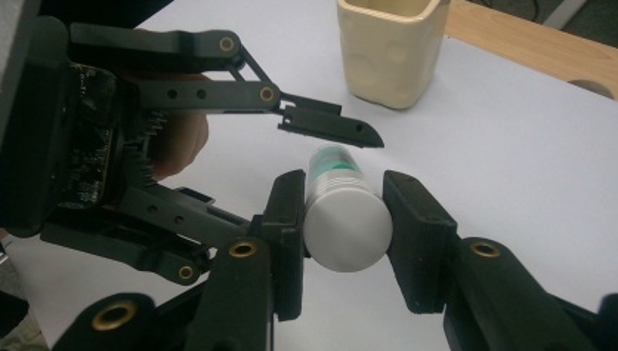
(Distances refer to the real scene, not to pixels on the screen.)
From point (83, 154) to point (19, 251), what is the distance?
30.5 cm

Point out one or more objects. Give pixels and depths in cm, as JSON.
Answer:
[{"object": "cream cup", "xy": [392, 46], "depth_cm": 26.4}, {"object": "glue stick", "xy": [345, 221], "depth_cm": 8.8}]

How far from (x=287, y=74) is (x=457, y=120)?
0.199 meters

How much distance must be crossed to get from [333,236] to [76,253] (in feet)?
1.055

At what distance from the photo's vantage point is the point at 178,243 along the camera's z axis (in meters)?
0.131

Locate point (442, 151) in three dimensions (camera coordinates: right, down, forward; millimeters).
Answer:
(127, -23, 304)

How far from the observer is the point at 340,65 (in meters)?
0.383

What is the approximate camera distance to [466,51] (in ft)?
1.192

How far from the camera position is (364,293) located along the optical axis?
250 mm

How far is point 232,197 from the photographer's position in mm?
313

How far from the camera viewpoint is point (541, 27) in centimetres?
39.1

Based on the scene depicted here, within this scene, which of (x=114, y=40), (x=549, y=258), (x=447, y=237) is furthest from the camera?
(x=549, y=258)

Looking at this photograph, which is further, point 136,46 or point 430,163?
point 430,163

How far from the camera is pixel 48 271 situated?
0.300 m

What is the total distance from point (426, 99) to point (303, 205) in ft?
0.961

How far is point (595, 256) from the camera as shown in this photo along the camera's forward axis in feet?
0.785

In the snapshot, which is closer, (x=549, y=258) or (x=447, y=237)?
(x=447, y=237)

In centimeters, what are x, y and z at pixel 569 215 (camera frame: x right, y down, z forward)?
(21.0, 3.2, 25.7)
